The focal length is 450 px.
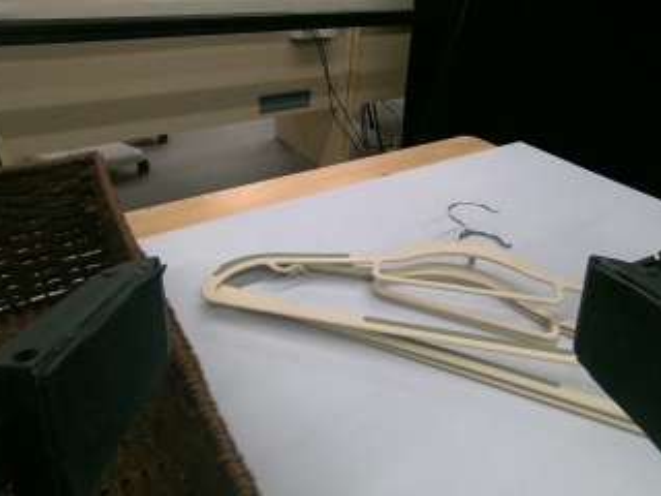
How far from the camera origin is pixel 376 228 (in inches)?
19.26

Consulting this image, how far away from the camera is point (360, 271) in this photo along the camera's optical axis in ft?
1.356

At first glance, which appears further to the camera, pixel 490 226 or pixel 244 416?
pixel 490 226

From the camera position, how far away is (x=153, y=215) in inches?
20.43

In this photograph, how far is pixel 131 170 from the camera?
1.922 metres

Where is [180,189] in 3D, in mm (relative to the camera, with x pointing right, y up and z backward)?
(-608, 239, -1807)

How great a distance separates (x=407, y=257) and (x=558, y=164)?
1.225 ft

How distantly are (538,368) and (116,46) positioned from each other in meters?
1.369

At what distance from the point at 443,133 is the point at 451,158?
0.955 meters

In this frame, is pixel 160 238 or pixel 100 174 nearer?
pixel 100 174

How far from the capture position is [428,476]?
0.263 meters

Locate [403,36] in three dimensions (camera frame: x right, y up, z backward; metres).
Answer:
(0.286, 0.830, -1.753)

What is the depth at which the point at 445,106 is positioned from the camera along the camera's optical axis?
60.90 inches

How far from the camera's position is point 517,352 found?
1.116 feet

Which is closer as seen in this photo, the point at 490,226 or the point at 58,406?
the point at 58,406

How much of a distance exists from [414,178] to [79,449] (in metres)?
0.566

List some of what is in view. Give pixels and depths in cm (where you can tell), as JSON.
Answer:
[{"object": "hangers", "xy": [424, 290]}, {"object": "wicker basket", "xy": [13, 249], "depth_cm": 32.6}]

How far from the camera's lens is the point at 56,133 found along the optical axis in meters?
1.288
